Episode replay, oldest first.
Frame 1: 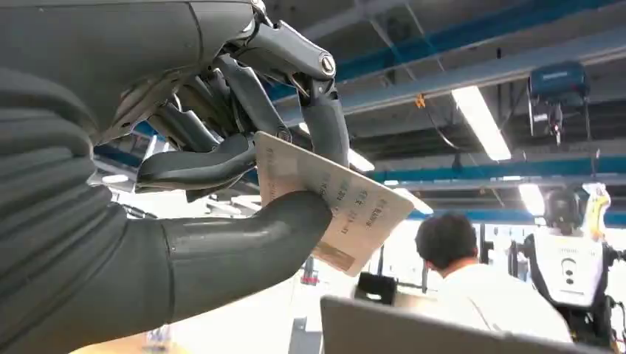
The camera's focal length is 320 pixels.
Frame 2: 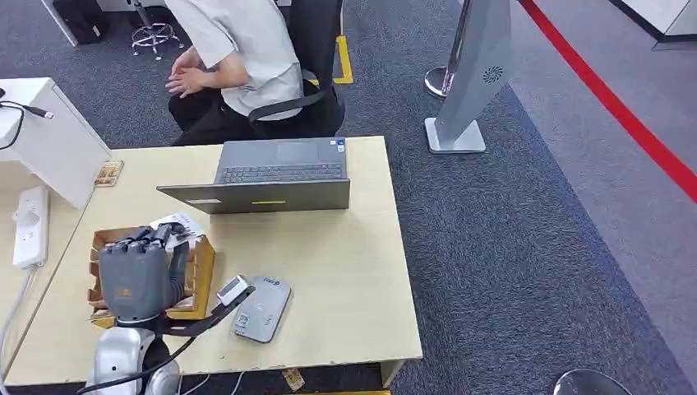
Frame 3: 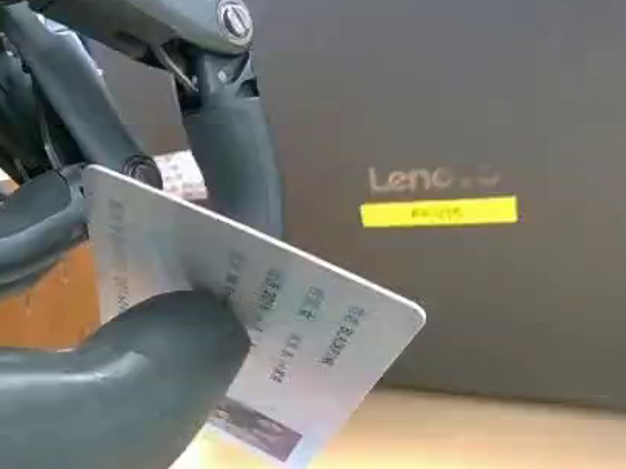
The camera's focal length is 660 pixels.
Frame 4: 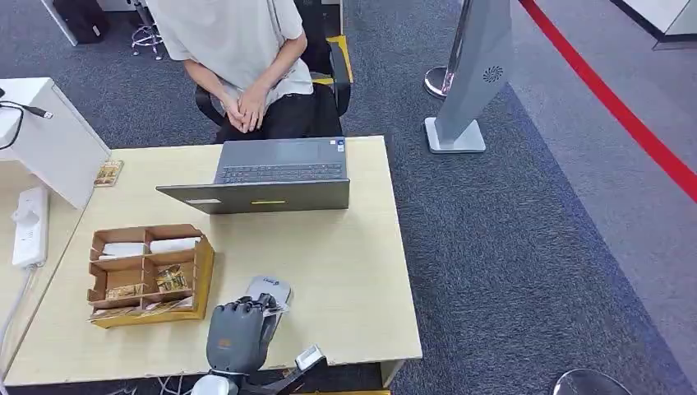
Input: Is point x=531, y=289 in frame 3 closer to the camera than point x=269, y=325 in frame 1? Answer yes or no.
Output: Yes.
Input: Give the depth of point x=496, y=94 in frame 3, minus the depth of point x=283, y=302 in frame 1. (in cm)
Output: -33.3 cm.
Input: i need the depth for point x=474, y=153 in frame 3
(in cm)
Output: ~28.8 cm.
